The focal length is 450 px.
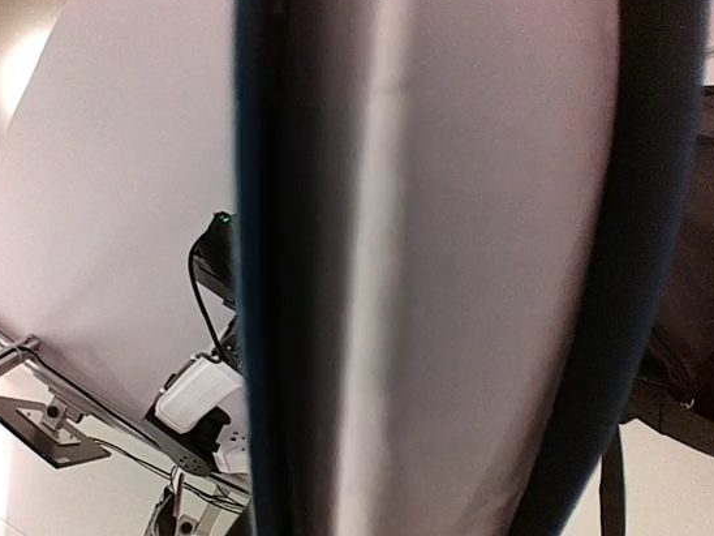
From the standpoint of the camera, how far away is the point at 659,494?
0.286m

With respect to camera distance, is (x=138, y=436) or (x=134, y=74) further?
(x=138, y=436)

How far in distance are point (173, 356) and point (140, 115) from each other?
406 mm

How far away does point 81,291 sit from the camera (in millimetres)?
689

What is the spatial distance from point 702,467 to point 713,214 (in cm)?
21.5

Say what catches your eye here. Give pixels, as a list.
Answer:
- page block (469,287)

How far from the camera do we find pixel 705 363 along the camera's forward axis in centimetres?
25.9

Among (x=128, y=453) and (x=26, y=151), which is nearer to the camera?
(x=26, y=151)

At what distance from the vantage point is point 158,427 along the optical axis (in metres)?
0.510

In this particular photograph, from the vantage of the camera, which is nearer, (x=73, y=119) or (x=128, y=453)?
(x=73, y=119)

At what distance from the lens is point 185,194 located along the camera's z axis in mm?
667

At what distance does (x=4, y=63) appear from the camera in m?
0.944

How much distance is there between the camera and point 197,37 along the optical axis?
0.620 metres

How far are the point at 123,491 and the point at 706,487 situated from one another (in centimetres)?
122.0

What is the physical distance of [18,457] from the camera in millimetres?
983

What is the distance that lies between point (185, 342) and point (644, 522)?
69.0 centimetres

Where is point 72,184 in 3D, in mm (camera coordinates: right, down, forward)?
(-486, -144, 653)

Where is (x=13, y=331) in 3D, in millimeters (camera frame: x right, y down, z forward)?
(-674, 121, 698)
